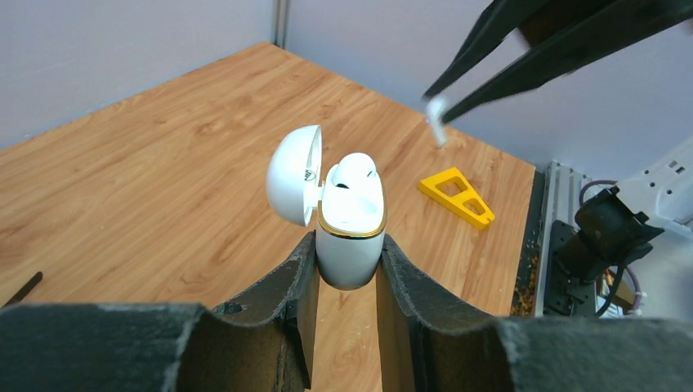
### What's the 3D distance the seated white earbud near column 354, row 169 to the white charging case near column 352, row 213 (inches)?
about 0.8 inches

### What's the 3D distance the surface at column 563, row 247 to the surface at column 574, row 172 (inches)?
about 11.7 inches

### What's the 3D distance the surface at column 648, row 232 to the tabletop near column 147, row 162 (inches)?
about 27.0 inches

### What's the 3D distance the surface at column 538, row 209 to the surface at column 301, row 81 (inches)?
about 21.7 inches

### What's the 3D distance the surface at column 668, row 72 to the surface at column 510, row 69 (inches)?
about 25.1 inches

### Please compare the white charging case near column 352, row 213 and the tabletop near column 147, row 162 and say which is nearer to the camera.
the white charging case

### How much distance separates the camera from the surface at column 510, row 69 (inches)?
about 7.7 inches

